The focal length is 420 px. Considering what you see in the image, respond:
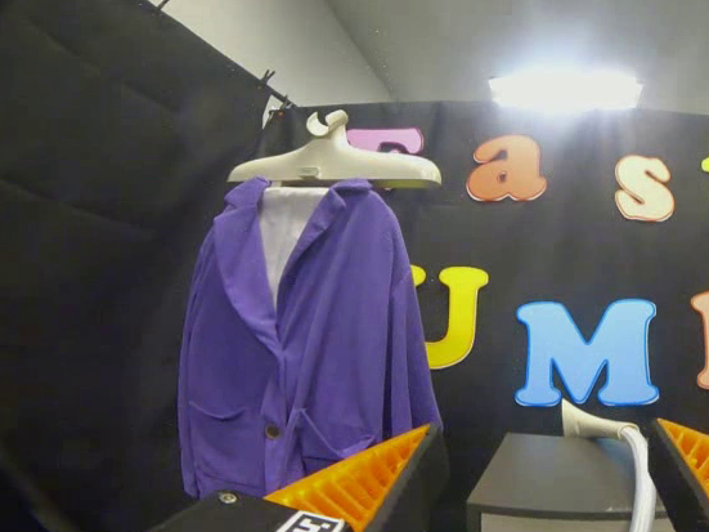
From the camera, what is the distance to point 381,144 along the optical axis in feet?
4.108

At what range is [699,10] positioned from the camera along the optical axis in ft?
4.459

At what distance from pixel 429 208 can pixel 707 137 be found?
86.9 centimetres

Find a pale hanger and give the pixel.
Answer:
(335, 164)

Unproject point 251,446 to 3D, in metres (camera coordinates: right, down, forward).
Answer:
(-0.171, 0.272, 0.530)

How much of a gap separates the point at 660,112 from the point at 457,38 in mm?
2019

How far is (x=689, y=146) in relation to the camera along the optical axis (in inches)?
34.16

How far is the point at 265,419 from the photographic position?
1.674 ft

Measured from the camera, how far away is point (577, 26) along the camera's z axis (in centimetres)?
196.8

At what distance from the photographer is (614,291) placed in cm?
87.2

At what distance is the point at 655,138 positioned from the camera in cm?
92.8

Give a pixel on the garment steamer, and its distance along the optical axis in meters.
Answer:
(595,424), 0.569 meters

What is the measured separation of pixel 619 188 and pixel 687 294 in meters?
0.381

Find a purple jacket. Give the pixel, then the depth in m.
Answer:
[304, 348], 0.519 m

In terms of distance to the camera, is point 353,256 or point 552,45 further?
point 552,45

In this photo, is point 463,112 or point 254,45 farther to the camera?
point 254,45

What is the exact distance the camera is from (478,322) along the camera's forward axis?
101.0 cm

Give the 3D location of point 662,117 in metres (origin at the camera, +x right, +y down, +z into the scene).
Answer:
(0.869, -0.526, 0.934)

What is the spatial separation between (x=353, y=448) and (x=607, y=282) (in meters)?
0.780

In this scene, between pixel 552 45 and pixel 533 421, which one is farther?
pixel 552 45

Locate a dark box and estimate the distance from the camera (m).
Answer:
[546,490], 0.406 m
